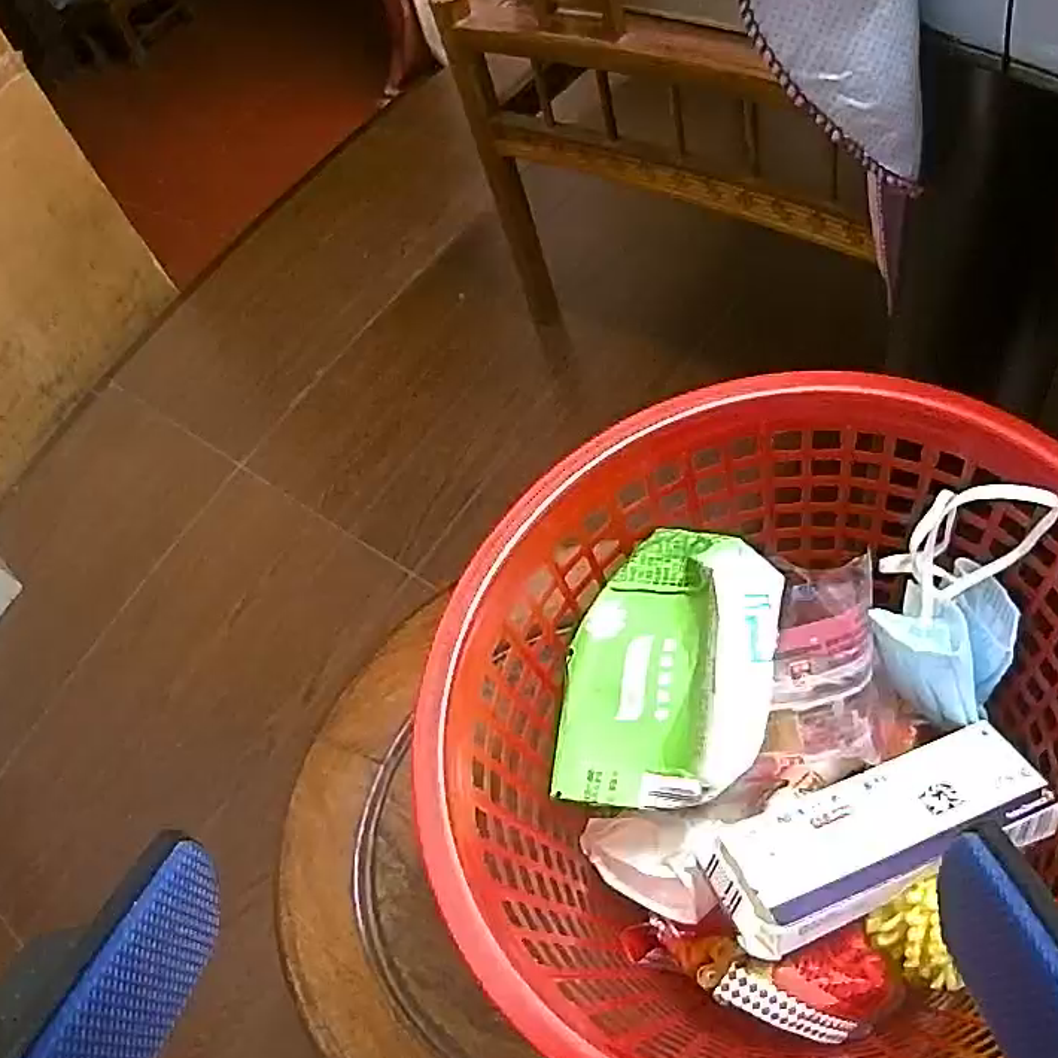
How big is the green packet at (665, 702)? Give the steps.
Real span ≈ 7.7 cm
Opposite edges: (652, 807), (688, 531)
Span in the image = √((688 - 652)² + (807 - 531)²) = 278 px
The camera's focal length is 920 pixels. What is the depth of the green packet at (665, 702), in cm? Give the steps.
Distance = focal length · real span / span in the image = 920 · 7.7 / 278 = 25.5 cm
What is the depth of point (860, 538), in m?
0.295
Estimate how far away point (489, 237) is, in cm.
119.5
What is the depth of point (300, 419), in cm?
109.6
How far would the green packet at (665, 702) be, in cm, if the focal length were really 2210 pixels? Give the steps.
Distance = focal length · real span / span in the image = 2210 · 7.7 / 278 = 61.2 cm
